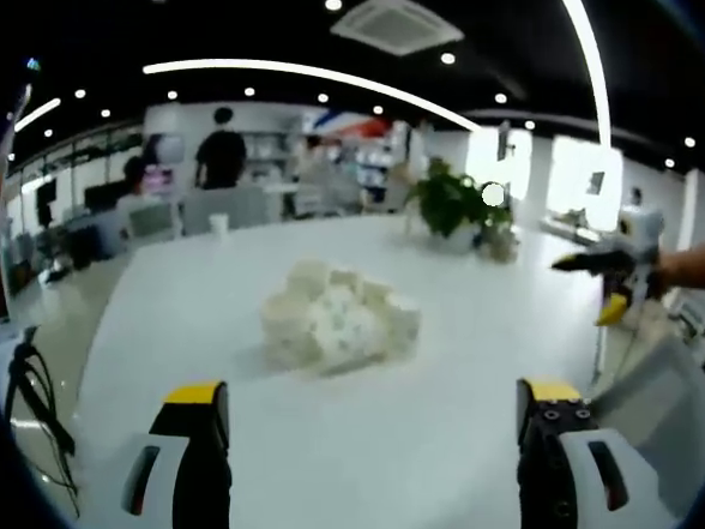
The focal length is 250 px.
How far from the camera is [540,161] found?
160.53 inches

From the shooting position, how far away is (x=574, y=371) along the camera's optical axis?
0.282 meters

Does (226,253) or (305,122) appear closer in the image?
(226,253)

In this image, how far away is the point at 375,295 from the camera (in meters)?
0.389

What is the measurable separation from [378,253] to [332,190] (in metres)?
1.922

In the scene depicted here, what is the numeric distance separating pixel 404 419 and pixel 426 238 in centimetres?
85.6

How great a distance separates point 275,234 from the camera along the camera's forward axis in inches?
37.31

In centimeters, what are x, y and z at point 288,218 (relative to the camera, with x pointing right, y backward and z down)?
(-76.6, -295.8, -54.5)

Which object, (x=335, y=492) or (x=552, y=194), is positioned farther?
(x=552, y=194)

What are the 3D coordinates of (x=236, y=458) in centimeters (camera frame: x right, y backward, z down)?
(-11.9, -18.0, 19.0)

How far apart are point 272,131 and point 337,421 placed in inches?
213.40

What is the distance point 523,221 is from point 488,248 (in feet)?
16.784

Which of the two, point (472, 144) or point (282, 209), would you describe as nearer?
point (282, 209)

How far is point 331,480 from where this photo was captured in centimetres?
17.3

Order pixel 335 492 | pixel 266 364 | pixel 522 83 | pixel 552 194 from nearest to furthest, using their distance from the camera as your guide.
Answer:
pixel 335 492, pixel 266 364, pixel 522 83, pixel 552 194

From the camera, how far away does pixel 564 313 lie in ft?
1.525

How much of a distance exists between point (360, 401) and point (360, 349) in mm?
65

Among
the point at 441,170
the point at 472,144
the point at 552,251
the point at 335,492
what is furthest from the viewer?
the point at 472,144

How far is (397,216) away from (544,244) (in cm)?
92.4

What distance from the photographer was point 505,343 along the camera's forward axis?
0.373 m

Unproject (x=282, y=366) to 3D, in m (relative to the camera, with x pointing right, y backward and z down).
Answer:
(-0.097, -0.319, 0.137)

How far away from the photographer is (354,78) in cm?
322.0

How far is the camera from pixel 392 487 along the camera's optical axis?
166mm
